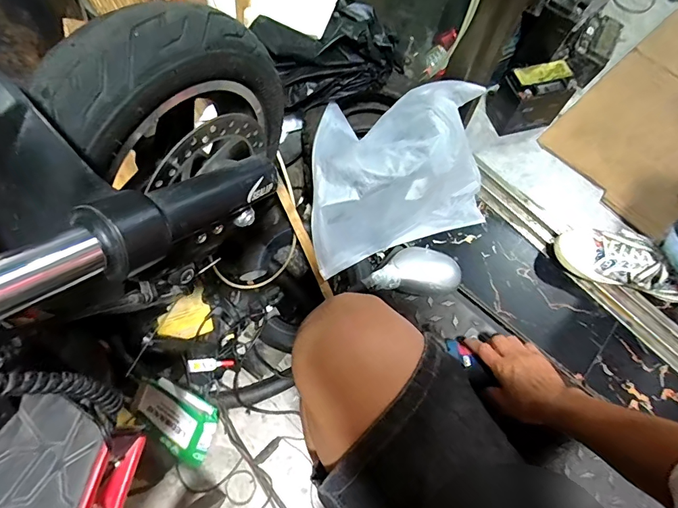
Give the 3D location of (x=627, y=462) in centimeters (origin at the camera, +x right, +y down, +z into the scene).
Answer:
(33.1, 23.8, 47.8)

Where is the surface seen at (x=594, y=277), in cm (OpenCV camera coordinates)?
(48.4, 4.5, 77.9)

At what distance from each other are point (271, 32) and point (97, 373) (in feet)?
2.185

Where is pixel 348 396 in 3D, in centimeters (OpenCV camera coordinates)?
(0.7, 10.8, 31.7)

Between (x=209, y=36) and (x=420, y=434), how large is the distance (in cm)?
32.2

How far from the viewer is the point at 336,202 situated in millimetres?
689

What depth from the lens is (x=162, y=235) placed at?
23.1 cm

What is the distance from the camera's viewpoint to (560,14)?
784 millimetres

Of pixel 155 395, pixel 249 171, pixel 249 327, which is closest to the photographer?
pixel 249 171

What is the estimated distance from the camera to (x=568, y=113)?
95.9 cm

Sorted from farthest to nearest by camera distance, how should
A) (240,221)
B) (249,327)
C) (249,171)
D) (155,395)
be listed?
(249,327)
(155,395)
(240,221)
(249,171)

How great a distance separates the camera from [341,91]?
2.362 ft

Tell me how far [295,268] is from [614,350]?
2.007 ft

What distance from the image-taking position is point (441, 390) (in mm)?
341

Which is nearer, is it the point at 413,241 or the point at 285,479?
the point at 285,479

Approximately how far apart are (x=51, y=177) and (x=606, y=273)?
85.9cm

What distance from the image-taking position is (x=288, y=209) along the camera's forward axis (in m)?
0.715

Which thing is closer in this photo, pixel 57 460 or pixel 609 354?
pixel 57 460

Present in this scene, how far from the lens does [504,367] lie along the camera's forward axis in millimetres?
640

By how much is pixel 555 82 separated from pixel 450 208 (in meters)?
0.346

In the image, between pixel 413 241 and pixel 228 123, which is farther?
pixel 413 241

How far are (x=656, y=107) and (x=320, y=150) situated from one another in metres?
0.884

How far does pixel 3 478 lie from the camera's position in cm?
31.6
